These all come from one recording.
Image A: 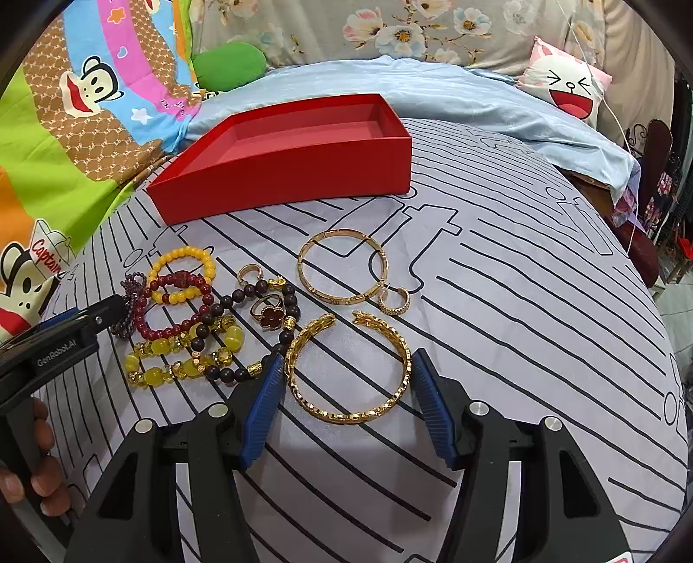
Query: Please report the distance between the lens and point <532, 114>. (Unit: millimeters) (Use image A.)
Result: 375
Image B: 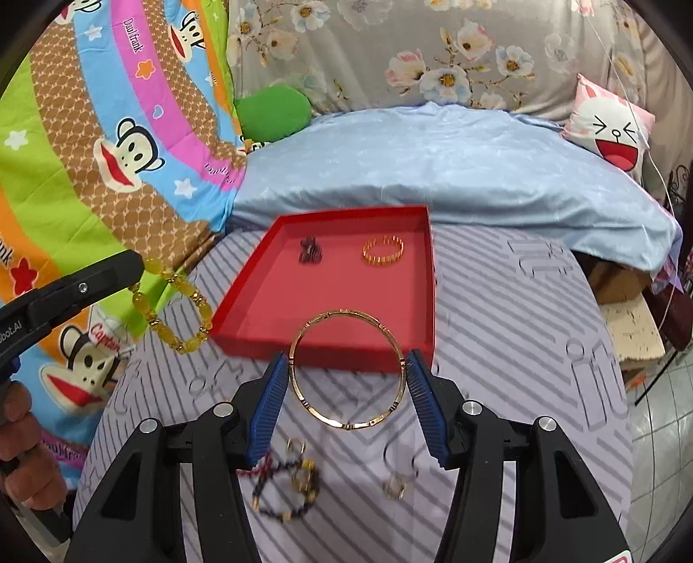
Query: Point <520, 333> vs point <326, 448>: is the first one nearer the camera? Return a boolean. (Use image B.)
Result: False
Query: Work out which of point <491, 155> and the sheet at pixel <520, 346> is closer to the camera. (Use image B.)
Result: sheet at pixel <520, 346>
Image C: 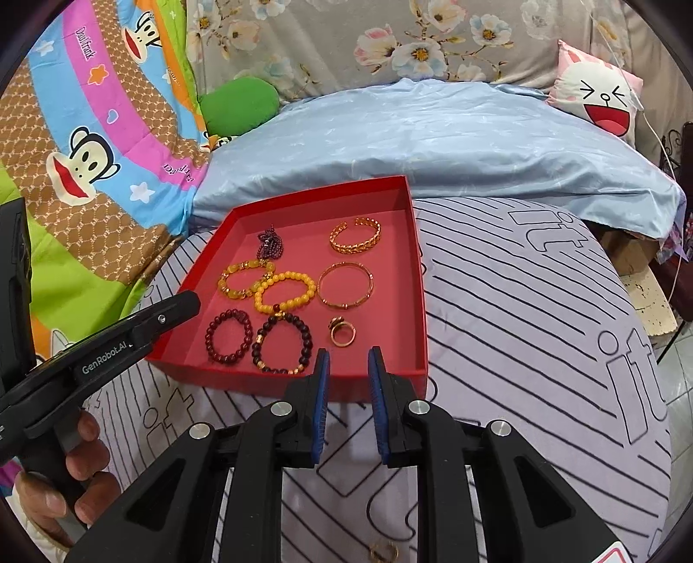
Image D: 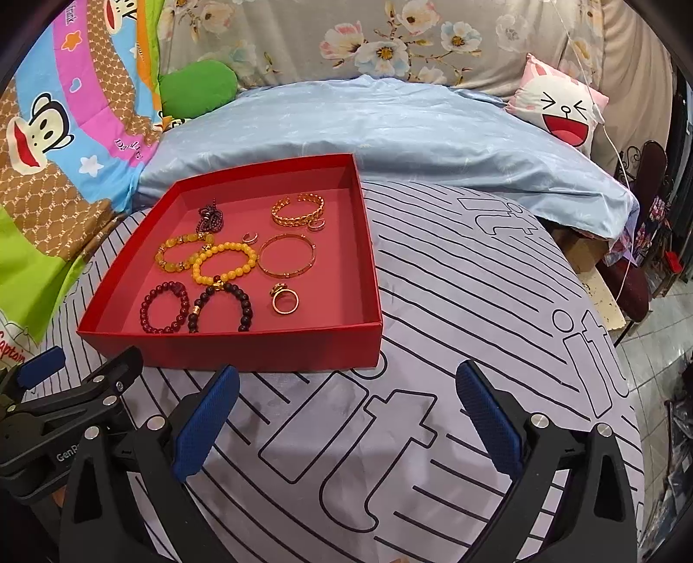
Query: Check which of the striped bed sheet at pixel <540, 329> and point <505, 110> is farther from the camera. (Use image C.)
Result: point <505, 110>
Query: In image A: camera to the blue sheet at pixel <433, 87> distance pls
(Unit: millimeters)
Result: 467
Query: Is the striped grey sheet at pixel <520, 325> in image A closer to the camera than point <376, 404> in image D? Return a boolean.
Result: True
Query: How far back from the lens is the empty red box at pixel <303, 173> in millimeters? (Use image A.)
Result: 195
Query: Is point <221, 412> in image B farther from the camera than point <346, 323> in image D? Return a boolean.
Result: False
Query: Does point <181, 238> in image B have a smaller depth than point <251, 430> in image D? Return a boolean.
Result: False
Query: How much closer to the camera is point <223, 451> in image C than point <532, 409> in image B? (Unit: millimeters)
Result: 124
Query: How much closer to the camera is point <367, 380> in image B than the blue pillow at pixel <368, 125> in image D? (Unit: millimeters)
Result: 174
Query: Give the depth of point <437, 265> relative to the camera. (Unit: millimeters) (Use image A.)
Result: 160
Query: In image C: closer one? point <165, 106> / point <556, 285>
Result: point <556, 285>
